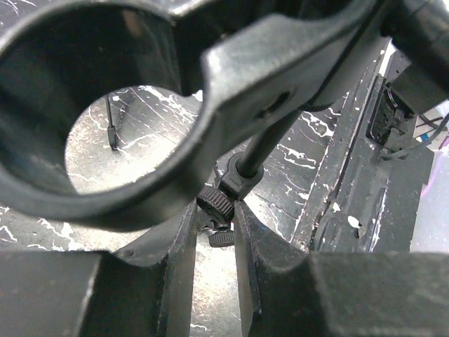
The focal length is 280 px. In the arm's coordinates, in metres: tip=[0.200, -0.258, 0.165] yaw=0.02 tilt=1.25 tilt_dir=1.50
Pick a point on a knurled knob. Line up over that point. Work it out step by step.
Knurled knob: at (215, 203)
Where the gripper would land: (213, 206)
Offset right in the picture: about 0.001 m
Offset up in the picture: about 0.002 m
Picture right, in the arm's axes = (cos(yaw), sin(yaw)) = (cos(0.02), sin(0.02)) = (1.000, 0.020)
Picture up, in the arm's axes = (-sin(yaw), cos(yaw)) = (-0.020, 1.000)
Move = offset right * picture right + offset up * picture up = 0.001 * (1.000, 0.020) + 0.002 * (-0.020, 1.000) = (0.001, 0.002) m
Goal = tip + move = (0.200, -0.258) + (0.001, 0.002) = (0.201, -0.256) m
Length of the move = sqrt(0.001^2 + 0.002^2) = 0.002 m
Lined up before moving (within 0.02 m)? 0.002 < 0.02, so yes
